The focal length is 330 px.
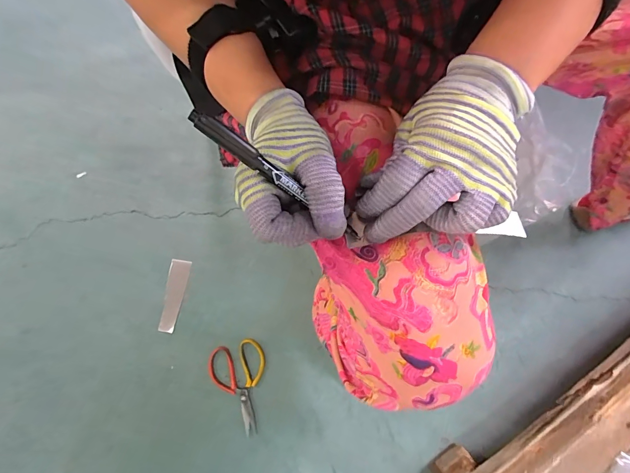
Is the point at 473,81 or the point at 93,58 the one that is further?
the point at 93,58

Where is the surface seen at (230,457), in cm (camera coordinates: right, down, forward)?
(-15.6, 41.0, 60.4)

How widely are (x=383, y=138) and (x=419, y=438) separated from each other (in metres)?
0.595

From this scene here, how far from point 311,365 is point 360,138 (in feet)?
1.661

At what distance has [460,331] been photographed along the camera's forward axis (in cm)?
21.8

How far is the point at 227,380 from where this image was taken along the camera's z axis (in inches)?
25.29

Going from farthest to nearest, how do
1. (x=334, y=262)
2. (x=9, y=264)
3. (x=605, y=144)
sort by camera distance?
(x=9, y=264) > (x=605, y=144) > (x=334, y=262)

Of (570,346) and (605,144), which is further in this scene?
(570,346)

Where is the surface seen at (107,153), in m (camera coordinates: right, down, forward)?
(-0.462, -0.183, 0.771)

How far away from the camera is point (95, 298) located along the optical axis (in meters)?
0.680

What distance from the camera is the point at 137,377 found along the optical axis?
0.633 metres

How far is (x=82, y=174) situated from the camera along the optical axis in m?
0.755

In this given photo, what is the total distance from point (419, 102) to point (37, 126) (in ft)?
2.913

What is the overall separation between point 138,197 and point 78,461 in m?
0.509

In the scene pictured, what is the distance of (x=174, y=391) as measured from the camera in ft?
2.065

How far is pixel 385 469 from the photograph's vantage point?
2.002 ft

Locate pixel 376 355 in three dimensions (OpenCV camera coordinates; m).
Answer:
(0.045, 0.087, 0.238)

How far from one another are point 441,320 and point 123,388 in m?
0.644

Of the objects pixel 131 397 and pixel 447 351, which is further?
pixel 131 397

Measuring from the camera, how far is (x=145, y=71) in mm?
812

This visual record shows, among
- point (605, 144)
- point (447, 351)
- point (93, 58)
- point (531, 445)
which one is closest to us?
point (447, 351)

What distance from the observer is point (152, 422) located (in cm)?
61.0

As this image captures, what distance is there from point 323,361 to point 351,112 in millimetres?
510
